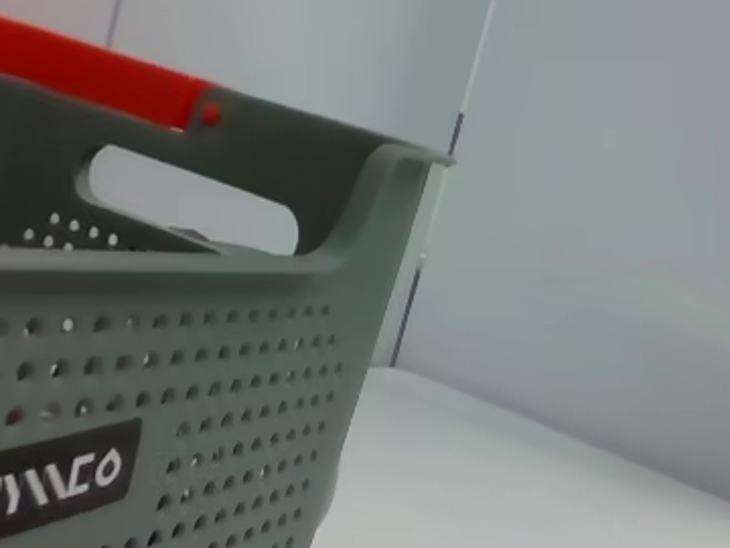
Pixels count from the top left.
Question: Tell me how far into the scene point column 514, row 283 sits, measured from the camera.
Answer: about 94.1 cm

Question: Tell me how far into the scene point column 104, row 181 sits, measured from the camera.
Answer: about 67.4 cm

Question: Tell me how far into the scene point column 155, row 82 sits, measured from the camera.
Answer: about 50.7 cm

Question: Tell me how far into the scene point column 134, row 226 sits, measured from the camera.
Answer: about 51.1 cm

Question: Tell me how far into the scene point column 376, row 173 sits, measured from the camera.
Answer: about 36.7 cm

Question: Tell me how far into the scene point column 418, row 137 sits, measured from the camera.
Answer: about 90.4 cm

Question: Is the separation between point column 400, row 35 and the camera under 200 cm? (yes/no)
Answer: yes

